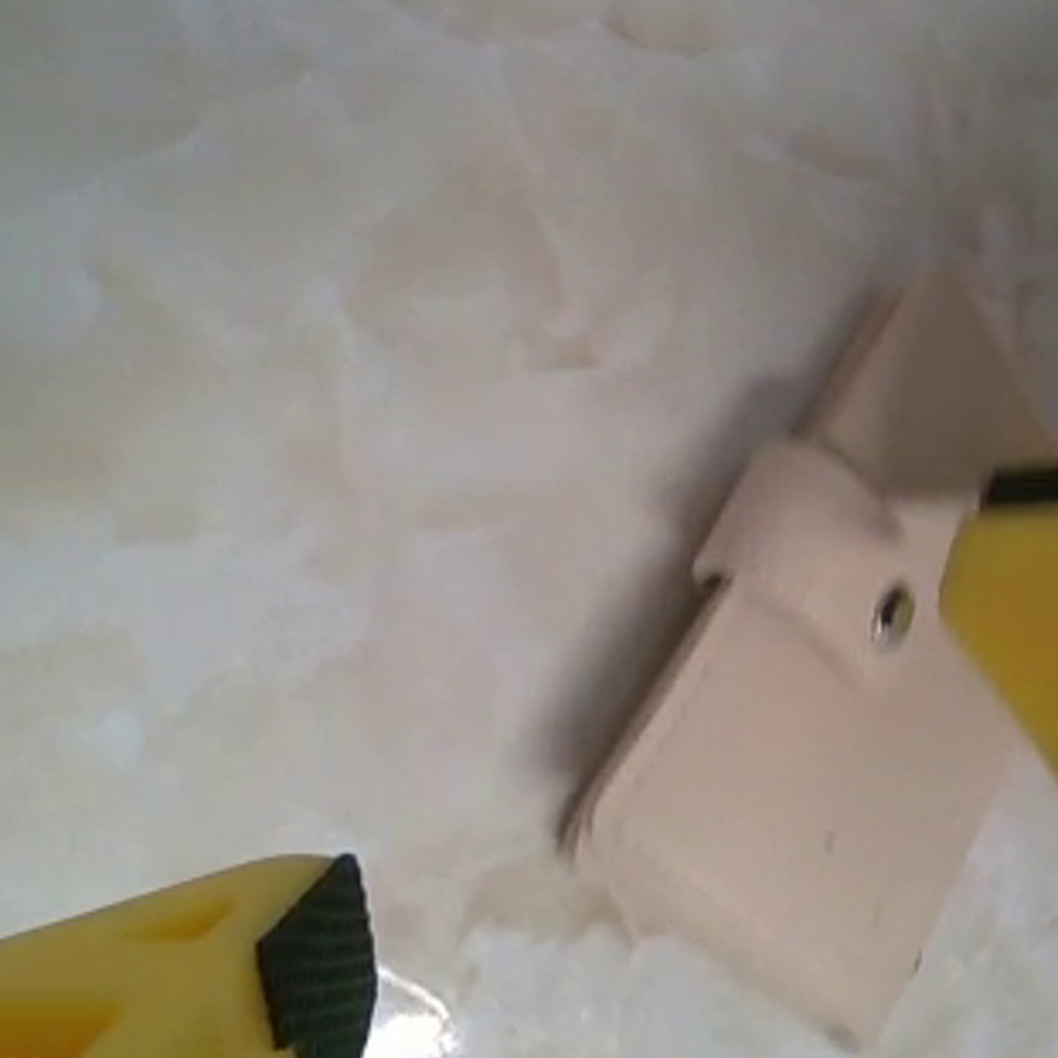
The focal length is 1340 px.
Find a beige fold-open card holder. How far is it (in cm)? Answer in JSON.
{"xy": [790, 801], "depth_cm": 20.1}
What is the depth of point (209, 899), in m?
0.083
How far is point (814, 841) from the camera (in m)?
0.206
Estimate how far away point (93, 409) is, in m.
0.137
